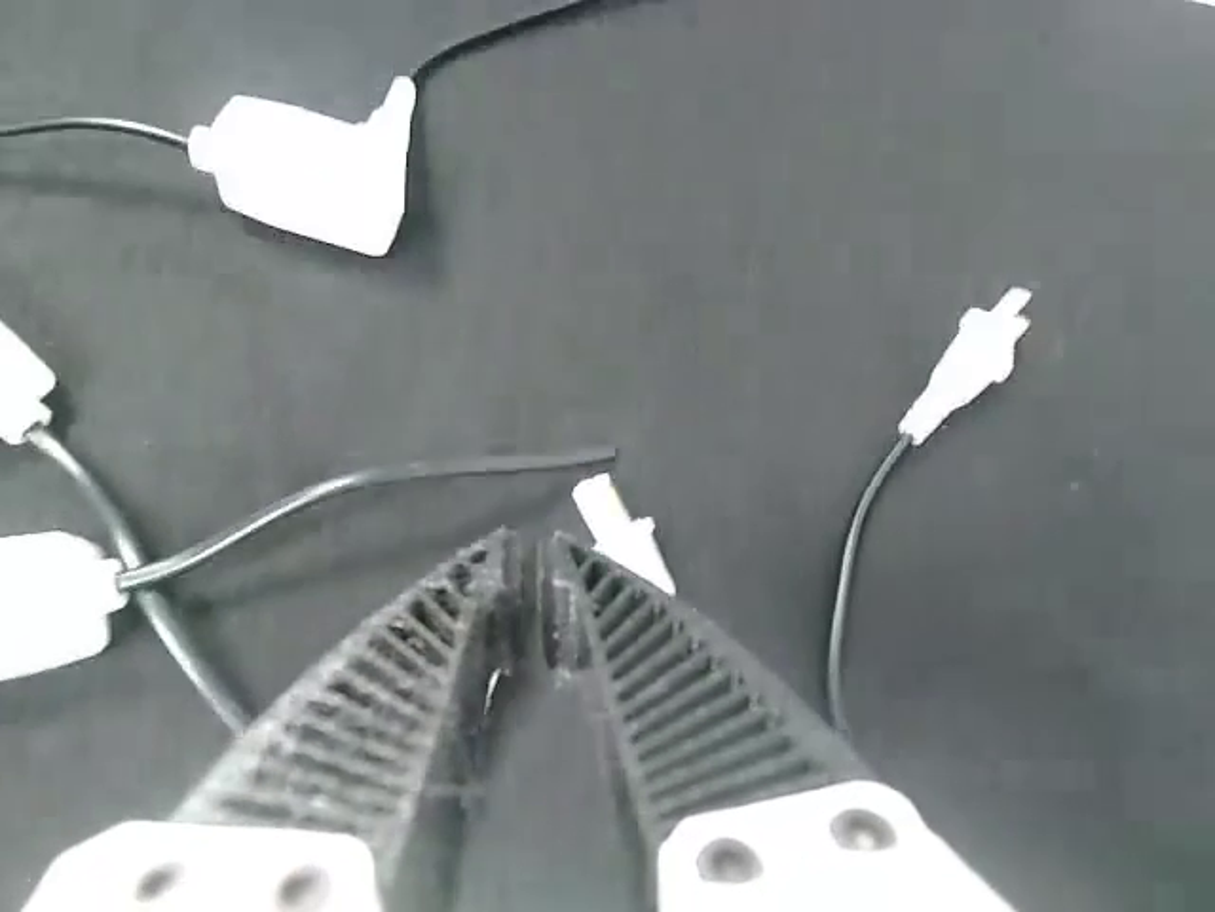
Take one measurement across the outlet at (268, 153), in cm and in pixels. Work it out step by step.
Actual span ~ 5.8 cm
Edges: (189, 145), (406, 168)
Span in pixels = sqrt((406 - 189)**2 + (168 - 145)**2) = 218 px
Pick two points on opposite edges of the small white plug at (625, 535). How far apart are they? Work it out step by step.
Actual span ~ 3.6 cm
Edges: (576, 487), (673, 581)
Span in pixels = sqrt((673 - 576)**2 + (581 - 487)**2) = 135 px
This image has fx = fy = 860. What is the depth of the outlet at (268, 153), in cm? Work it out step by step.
Distance = focal length * actual span / span in pixels = 860 * 5.8 / 218 = 22.9 cm
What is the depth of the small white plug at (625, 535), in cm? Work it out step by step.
Distance = focal length * actual span / span in pixels = 860 * 3.6 / 135 = 22.9 cm
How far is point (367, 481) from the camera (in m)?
0.228
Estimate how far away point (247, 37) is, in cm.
27.2
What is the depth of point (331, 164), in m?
0.232
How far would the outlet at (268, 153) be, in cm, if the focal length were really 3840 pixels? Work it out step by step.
Distance = focal length * actual span / span in pixels = 3840 * 5.8 / 218 = 102.2 cm
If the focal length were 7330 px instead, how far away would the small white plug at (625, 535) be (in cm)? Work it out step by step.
Distance = focal length * actual span / span in pixels = 7330 * 3.6 / 135 = 195.5 cm
